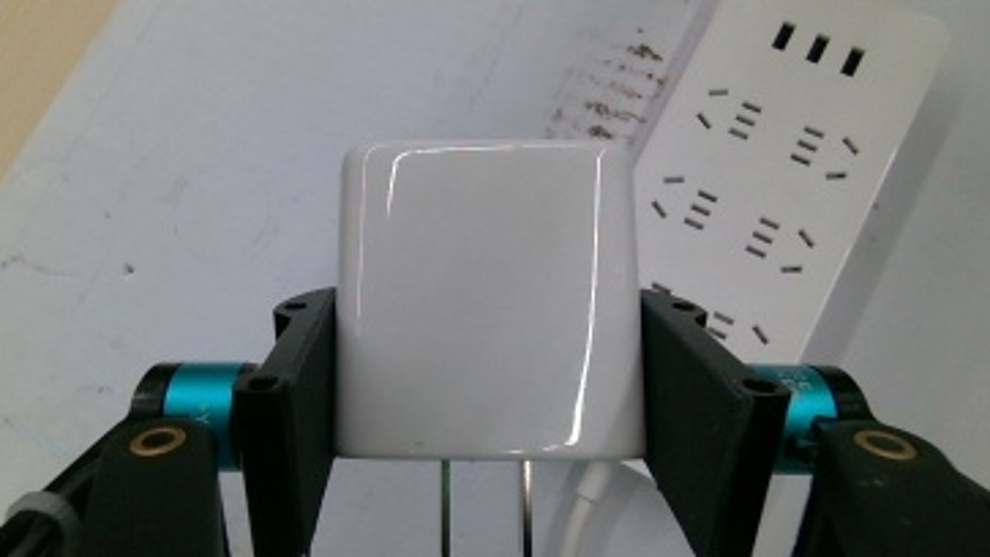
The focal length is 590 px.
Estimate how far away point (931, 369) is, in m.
0.235
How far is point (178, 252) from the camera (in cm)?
28.6
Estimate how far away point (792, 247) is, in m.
0.224
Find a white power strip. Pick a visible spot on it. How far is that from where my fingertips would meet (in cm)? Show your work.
Where the fingertips would meet: pixel (484, 361), depth ≈ 11.2 cm
White power strip: pixel (762, 167), depth ≈ 23.1 cm
Forward = object depth - fingertip depth = 23.1 - 11.2 = 11.9 cm
Right of the fingertips ≈ 12.1 cm
Down from the fingertips ≈ -6.9 cm
Distance = √(forward² + right² + down²) = √(11.9² + 12.1² + (-6.9)²) = 18.3 cm
